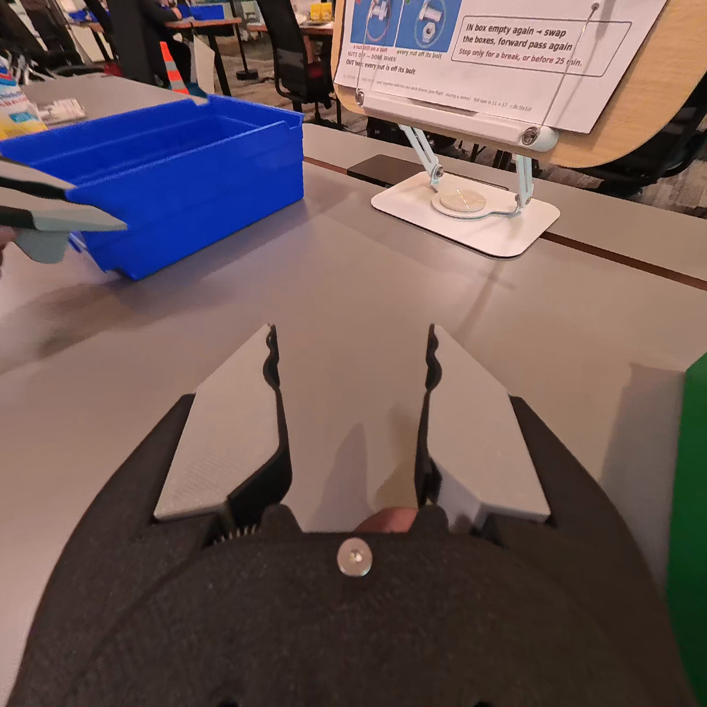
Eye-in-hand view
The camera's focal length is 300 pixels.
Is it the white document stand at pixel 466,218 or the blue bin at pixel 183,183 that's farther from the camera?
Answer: white document stand
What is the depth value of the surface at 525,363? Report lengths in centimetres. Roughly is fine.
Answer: 25
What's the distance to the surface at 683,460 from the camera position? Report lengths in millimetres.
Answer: 190
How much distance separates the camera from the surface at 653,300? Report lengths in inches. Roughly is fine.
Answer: 12
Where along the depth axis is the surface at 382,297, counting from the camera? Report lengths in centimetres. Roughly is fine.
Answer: 31
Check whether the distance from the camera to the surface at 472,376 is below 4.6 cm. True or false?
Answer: false
